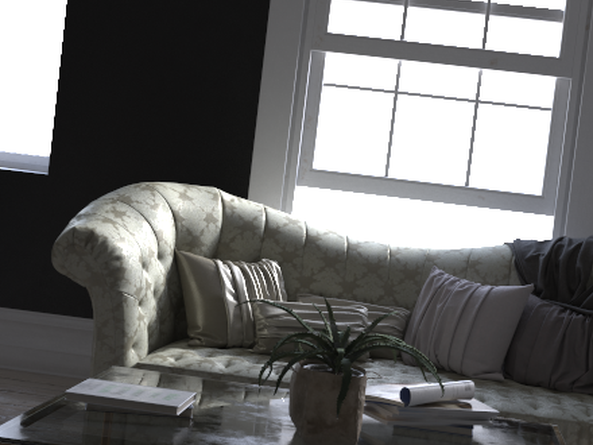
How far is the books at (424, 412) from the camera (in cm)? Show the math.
Edge pixels: (365, 412), (496, 410)
Actual size: about 38.5 cm
Size in the image = sqrt((496 - 365)^2 + (412 - 410)^2) = 131 px
Focal length: about 1190 px
Distance from the camera = focal length * actual size / size in the image = 1190 * 38.5 / 131 = 349.7 cm
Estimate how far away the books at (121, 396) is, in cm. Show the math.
Edge pixels: (68, 389), (192, 406)
Actual size: about 34.0 cm
Size in the image = sqrt((192 - 68)^2 + (406 - 389)^2) = 125 px
Distance from the camera = focal length * actual size / size in the image = 1190 * 34.0 / 125 = 323.7 cm
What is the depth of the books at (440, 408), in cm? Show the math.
Edge pixels: (395, 405), (498, 411)
Actual size: about 30.5 cm
Size in the image = sqrt((498 - 395)^2 + (411 - 405)^2) = 103 px
Distance from the camera = focal length * actual size / size in the image = 1190 * 30.5 / 103 = 352.4 cm
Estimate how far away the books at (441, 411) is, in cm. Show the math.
Edge pixels: (367, 409), (496, 409)
Actual size: about 37.9 cm
Size in the image = 496 - 367 = 129 px
Distance from the camera = focal length * actual size / size in the image = 1190 * 37.9 / 129 = 349.6 cm
